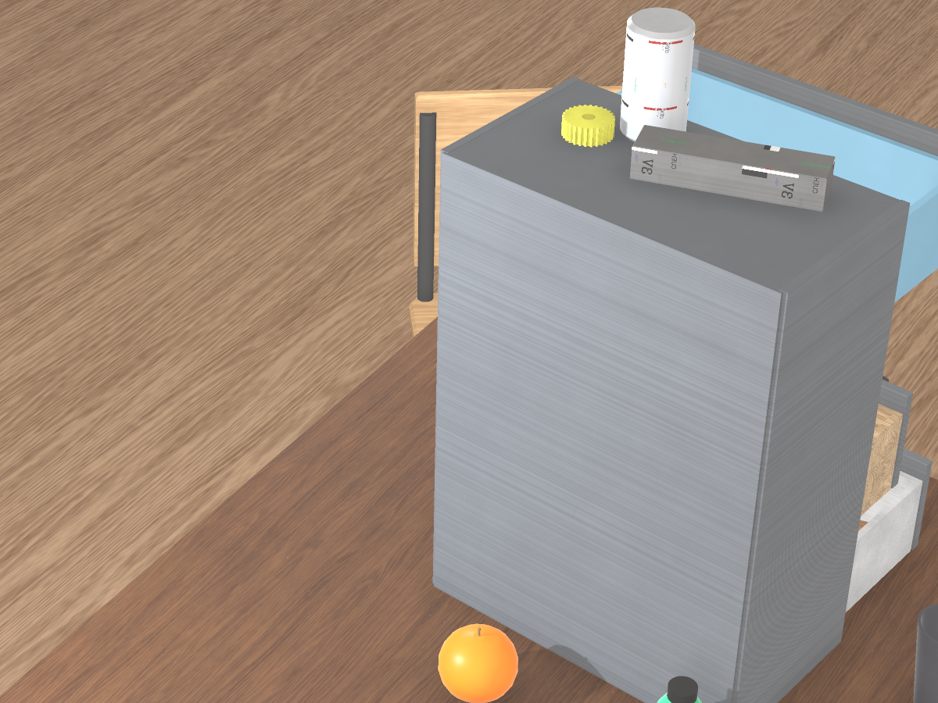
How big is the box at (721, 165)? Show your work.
Actual size ≈ 19.0 cm
Edge pixels: (632, 151), (831, 184)
Size in the image = √((831 - 632)² + (184 - 151)²) = 202 px
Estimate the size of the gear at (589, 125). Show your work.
Actual size ≈ 5.1 cm
Edge pixels: (562, 125), (613, 125)
Size in the image = 613 - 562 = 51 px
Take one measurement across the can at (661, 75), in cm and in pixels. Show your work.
Actual size ≈ 6.4 cm
Edge pixels: (624, 73), (690, 77)
Size in the image = √((690 - 624)² + (77 - 73)²) = 66 px
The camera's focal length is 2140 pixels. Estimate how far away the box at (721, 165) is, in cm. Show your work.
Distance from the camera = focal length · actual size / size in the image = 2140 · 19.0 / 202 = 201.3 cm
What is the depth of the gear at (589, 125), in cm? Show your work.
Distance from the camera = focal length · actual size / size in the image = 2140 · 5.1 / 51 = 214.0 cm
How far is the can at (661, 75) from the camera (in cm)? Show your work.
Distance from the camera = focal length · actual size / size in the image = 2140 · 6.4 / 66 = 207.5 cm
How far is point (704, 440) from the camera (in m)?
2.02
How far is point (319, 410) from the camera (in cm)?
422.7
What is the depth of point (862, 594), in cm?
237.9
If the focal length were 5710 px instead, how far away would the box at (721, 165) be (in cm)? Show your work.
Distance from the camera = focal length · actual size / size in the image = 5710 · 19.0 / 202 = 537.1 cm
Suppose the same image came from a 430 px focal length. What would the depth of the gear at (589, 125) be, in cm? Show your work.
Distance from the camera = focal length · actual size / size in the image = 430 · 5.1 / 51 = 43.0 cm
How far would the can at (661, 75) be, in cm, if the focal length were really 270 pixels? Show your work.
Distance from the camera = focal length · actual size / size in the image = 270 · 6.4 / 66 = 26.2 cm
